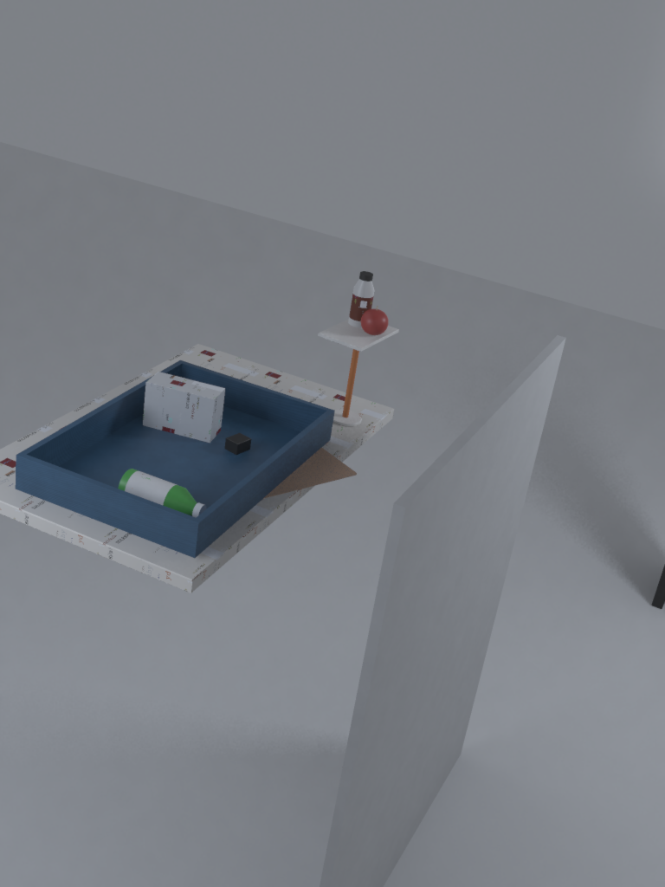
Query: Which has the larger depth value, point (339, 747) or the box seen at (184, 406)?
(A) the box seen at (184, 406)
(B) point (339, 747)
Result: B
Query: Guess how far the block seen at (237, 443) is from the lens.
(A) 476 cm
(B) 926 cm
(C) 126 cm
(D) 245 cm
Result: D
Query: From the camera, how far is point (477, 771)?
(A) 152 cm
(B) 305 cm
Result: B
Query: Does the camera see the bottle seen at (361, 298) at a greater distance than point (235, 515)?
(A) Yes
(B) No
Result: A
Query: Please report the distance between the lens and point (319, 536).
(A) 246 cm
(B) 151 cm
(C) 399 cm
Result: C
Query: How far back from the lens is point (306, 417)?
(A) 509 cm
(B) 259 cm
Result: B
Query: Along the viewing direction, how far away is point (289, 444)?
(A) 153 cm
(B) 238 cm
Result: B
